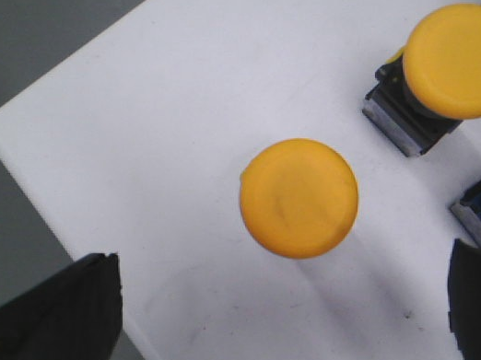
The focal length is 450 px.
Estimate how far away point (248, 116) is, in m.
0.22
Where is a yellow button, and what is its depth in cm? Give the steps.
Pixel: (298, 190)
Endpoints: (299, 139), (299, 258)
Apparent size = 258 − 139 = 119 px
Physical size ≈ 3.8 cm
Depth = focal length × physical size ÷ apparent size = 450 × 3.8 ÷ 119 = 14.4 cm
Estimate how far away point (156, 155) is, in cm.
21.7
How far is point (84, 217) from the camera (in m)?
0.21
